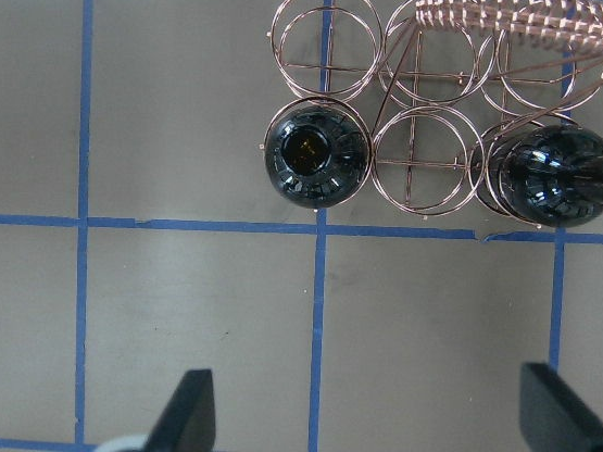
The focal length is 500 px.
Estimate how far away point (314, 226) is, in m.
0.508
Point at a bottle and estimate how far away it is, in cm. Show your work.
Position in the image: (556, 175)
Endpoints: (579, 127), (579, 224)
Size in the image = 224 - 127 = 97 px
Actual size ≈ 6.4 cm
Distance from the camera = focal length · actual size / size in the image = 500 · 6.4 / 97 = 33.0 cm
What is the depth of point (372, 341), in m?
0.510
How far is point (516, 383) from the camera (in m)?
0.506
